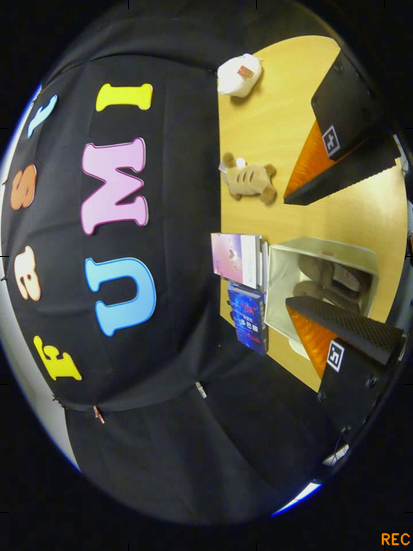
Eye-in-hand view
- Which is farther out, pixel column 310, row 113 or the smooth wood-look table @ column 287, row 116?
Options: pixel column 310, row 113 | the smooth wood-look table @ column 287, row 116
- the smooth wood-look table @ column 287, row 116
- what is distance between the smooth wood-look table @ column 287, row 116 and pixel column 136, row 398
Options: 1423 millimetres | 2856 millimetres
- 1423 millimetres
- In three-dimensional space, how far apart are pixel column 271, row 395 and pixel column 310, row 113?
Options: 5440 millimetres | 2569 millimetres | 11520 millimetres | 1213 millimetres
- 1213 millimetres
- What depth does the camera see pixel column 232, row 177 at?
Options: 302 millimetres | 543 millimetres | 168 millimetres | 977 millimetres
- 543 millimetres
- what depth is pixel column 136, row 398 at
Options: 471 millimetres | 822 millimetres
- 822 millimetres
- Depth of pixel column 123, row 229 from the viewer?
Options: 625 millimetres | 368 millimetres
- 625 millimetres
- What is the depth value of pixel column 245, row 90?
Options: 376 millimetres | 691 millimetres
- 376 millimetres
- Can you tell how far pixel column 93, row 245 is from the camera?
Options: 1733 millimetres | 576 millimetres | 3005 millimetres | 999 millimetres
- 576 millimetres
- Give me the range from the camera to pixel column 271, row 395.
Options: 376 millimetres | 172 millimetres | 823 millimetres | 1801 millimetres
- 823 millimetres
